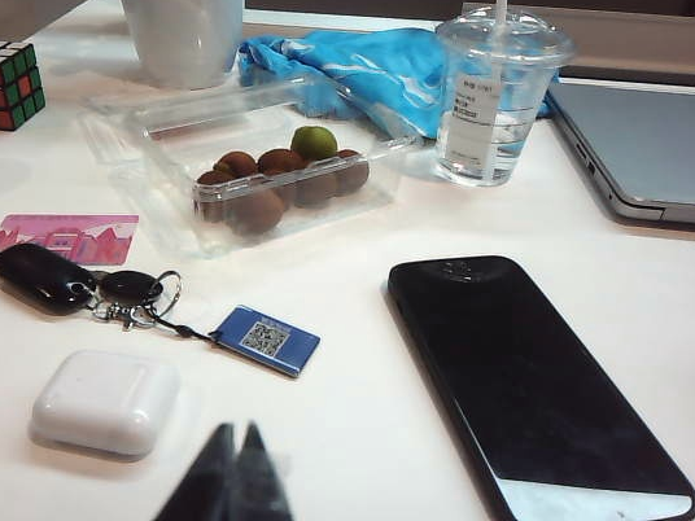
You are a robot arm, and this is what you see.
Checking alignment with the fruit box at column 175, row 139: does the arm go left or right? Answer in a sentence. -> In the photo, the fruit box at column 175, row 139 is found to the left of the gripper.
Robot self-check: advance 71 cm in gripper direction; still short of the fruit box at column 175, row 139? -> no
